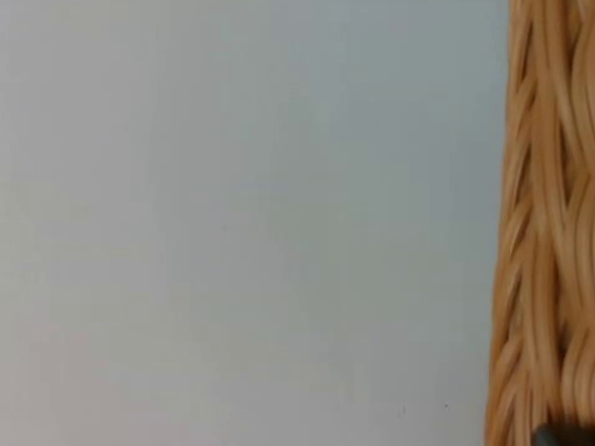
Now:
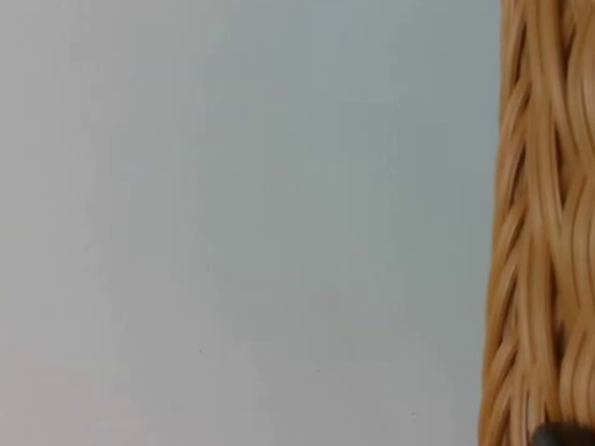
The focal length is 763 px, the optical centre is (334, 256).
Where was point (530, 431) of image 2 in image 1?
moved
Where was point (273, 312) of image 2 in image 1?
[171, 163]
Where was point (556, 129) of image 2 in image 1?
moved
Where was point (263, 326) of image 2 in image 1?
[160, 178]
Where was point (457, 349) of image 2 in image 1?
[372, 199]
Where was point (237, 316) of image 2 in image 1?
[130, 167]
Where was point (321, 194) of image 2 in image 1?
[219, 30]
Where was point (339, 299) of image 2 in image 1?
[244, 148]
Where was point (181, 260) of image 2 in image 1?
[60, 105]
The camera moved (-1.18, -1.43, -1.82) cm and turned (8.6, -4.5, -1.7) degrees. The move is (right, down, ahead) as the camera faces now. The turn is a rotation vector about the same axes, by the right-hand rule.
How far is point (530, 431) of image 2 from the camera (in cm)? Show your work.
Match in image 1: it moved, so can't triangulate
Estimated depth ≈ 12.5 cm
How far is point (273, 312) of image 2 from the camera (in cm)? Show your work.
Match in image 1: (171, 163)
Lens distortion: small
Corrected for the turn = (171, 163) rotated by (-8.6, 4.5, 1.7) degrees = (235, 275)
Disparity in x = 235 - 273 = -38 px
Pixels from centre = 235 - 334 = -99 px
Depth = (focal length × move right - pixels from centre × move ahead) / disparity = (763 × (-1.18) - (-99) × (-1.82)) / (-38) = (-900.34 - 180.18) / (-38) = -1080.52 / (-38) = 28.4 cm
